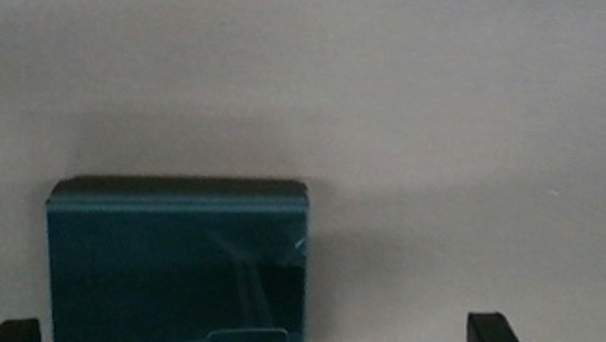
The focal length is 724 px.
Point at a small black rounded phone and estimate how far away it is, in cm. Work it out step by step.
Pixel: (177, 322)
Opposite edges: (52, 322), (305, 322)
Span in pixels = 305 − 52 = 253 px
Actual span ≈ 6.8 cm
Distance = focal length × actual span ÷ span in pixels = 724 × 6.8 ÷ 253 = 19.5 cm
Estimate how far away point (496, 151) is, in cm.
20.6
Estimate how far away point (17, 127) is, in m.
0.201
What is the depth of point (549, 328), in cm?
21.6
